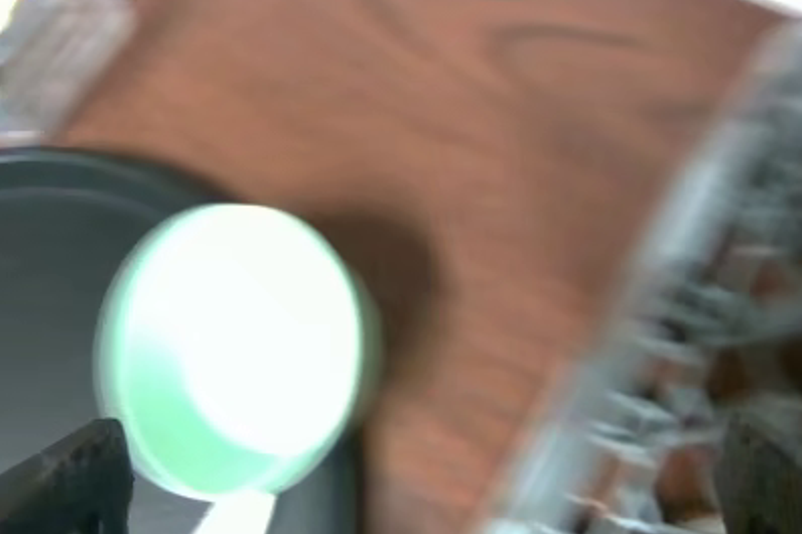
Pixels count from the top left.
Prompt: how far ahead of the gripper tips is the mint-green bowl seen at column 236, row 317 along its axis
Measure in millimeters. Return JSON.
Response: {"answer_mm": 187}

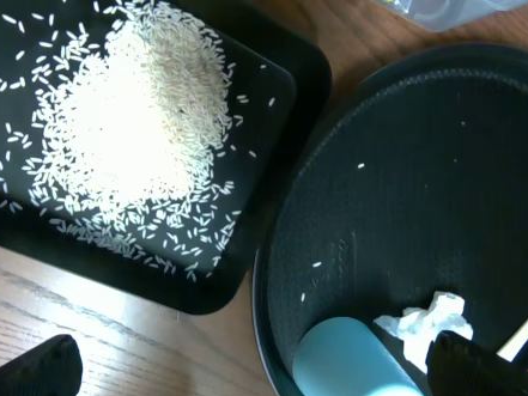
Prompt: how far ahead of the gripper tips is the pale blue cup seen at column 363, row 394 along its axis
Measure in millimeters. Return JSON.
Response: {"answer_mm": 95}

